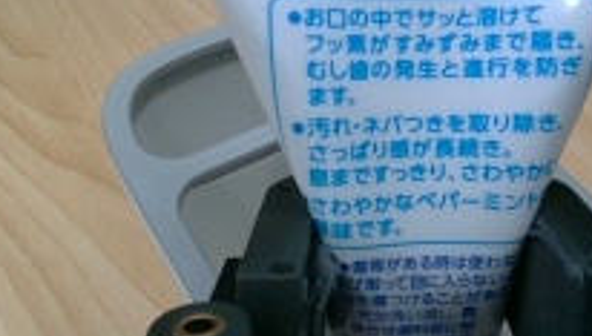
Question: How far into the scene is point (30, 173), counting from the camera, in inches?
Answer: around 11.0 in

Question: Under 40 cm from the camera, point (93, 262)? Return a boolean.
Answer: true

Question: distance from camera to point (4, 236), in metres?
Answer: around 0.259 m

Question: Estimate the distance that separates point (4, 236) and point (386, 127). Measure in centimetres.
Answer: around 22.4 cm

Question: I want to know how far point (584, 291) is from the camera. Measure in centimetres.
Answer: around 7.0 cm

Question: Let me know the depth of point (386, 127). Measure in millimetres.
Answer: around 77 mm

